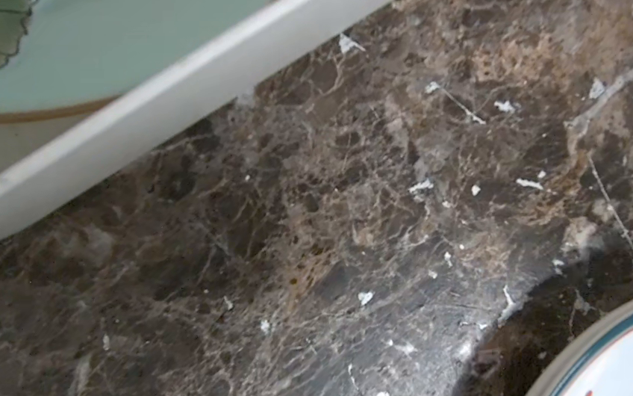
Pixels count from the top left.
What's the camera depth reading for point 507,223 in centimeters? Leave out the unit.
17.1

How far from point 216,311 is point 131,110 in centimeters? Leave out the unit.
9.3

Tell me the distance from the viewpoint to point 498,62. [centimeters] Leave out the unit.
16.9

the depth at point 107,382 in centimeters? Leave out the unit.
16.2

How far into the scene is point 506,16, counting from the camera in centimeters? Leave out the unit.
16.9

Work out how far point 216,311 is from the camera's viewpoint. [centimeters] Leave out the unit.
16.4

Looking at this photo, what's the depth of point 532,197 in centimeters? Leave out the unit.
17.2

How far does point 498,62 sit from point 107,382 in centimeters? Leave out the unit.
15.9

